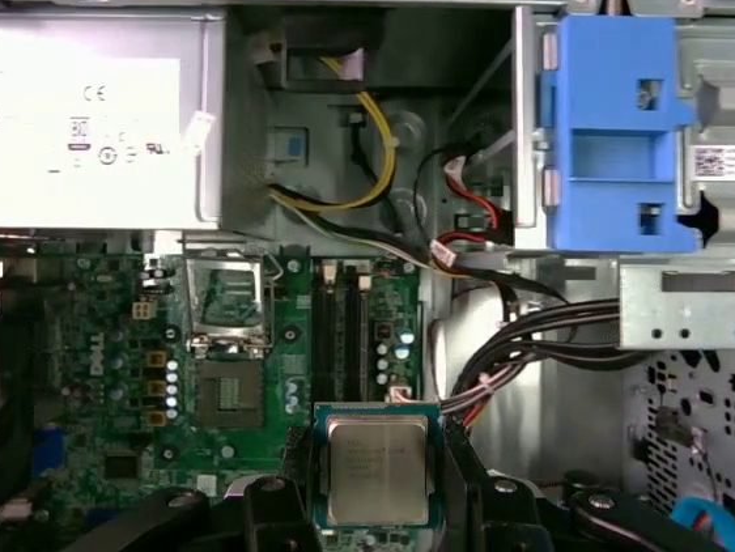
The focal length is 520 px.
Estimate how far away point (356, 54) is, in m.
0.190
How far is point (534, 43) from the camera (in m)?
0.183
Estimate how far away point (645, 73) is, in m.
0.175
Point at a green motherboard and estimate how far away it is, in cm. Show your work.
Pixel: (178, 402)
Edges: (60, 396), (421, 369)
Span in the image = √((421 − 60)² + (396 − 369)²) = 362 px
True span ≈ 22.7 cm
Depth = focal length × true span ÷ span in the image = 520 × 22.7 ÷ 362 = 32.6 cm
